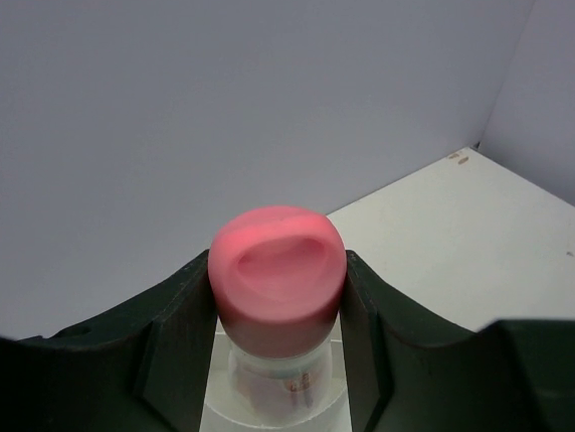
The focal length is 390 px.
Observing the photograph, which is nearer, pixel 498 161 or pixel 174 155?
pixel 174 155

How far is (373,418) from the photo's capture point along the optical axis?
80 millimetres

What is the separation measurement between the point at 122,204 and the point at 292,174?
0.204 meters

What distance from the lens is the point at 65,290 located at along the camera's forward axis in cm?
39.2

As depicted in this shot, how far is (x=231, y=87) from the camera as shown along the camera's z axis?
374 millimetres

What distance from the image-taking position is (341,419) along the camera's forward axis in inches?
14.78

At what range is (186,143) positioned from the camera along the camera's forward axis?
379 mm

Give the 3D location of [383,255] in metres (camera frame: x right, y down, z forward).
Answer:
(0.129, 0.053, 0.527)

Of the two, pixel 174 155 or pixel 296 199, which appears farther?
pixel 296 199

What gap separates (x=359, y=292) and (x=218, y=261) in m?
0.043

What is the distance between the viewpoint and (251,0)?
33.9cm

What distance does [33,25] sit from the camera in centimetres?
26.3

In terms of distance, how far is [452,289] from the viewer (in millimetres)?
486

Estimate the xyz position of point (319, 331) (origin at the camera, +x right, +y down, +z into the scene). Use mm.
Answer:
(10, 37, 125)

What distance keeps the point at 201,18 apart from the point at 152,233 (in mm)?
215

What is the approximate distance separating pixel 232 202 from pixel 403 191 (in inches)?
11.90

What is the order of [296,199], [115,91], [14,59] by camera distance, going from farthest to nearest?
[296,199] > [115,91] > [14,59]

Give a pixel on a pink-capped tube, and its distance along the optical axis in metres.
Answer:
(276, 271), 0.117 metres
